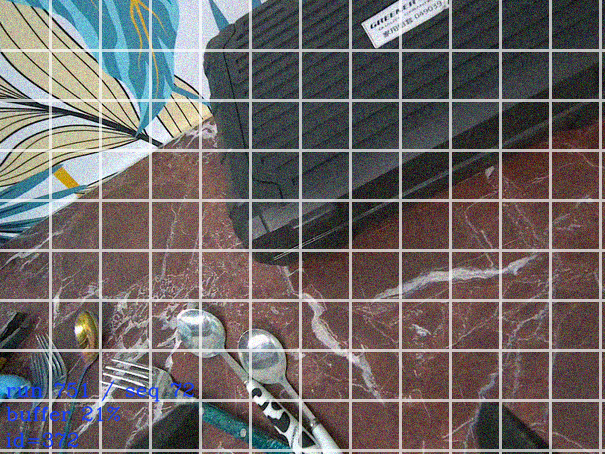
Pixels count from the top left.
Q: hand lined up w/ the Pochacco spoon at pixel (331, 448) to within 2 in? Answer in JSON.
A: {"answer": false}
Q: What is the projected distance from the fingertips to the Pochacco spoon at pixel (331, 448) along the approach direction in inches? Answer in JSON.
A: {"answer_in": 2.7}
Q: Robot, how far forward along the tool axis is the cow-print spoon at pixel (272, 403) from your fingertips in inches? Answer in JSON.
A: {"answer_in": 3.9}
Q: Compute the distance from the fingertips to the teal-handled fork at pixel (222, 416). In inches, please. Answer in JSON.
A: {"answer_in": 8.0}
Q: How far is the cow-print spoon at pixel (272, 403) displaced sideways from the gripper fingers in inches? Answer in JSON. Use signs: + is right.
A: {"right_in": -2.1}
